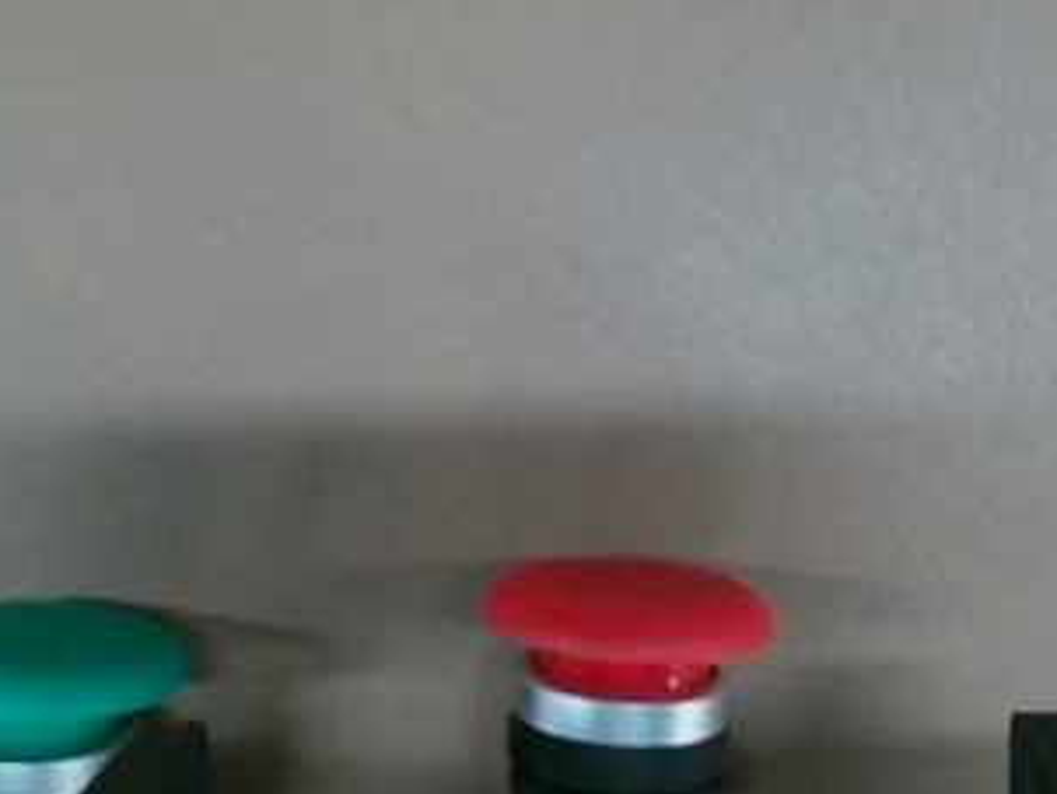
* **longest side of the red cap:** 0.037 meters
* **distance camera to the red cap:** 0.176 meters
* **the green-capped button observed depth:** 0.175 meters
